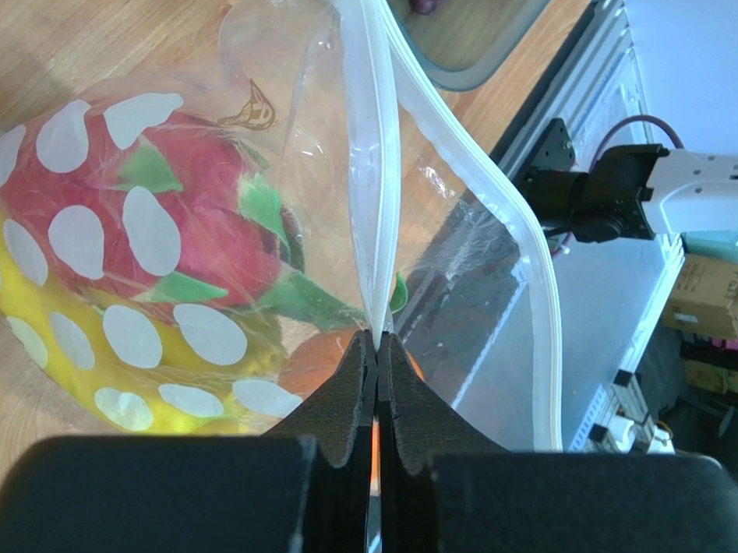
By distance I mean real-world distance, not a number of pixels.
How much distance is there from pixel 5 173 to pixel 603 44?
672 millimetres

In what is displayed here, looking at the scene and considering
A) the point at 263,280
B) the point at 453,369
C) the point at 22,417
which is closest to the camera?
the point at 263,280

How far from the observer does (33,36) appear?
25.8 centimetres

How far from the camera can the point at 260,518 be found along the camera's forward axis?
0.099 feet

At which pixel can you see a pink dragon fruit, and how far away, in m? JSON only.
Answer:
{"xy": [215, 195], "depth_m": 0.166}

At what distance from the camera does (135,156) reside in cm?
17.4

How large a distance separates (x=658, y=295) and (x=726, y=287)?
259.1 centimetres

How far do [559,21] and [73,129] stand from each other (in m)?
0.554

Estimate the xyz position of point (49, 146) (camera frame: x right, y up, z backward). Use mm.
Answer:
(-116, 47, -186)

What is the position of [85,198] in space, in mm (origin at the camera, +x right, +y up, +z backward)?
(-102, 28, -184)

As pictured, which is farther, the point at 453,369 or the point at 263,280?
the point at 453,369

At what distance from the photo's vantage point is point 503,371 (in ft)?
2.006

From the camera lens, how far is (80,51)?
27.2 centimetres

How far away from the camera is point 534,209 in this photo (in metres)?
0.542

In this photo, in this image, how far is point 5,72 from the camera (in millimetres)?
253

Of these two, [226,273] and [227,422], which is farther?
[227,422]

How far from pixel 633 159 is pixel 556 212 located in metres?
0.088

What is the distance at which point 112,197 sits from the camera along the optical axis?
0.180 m

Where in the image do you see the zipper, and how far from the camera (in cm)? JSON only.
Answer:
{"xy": [372, 174], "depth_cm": 12.4}
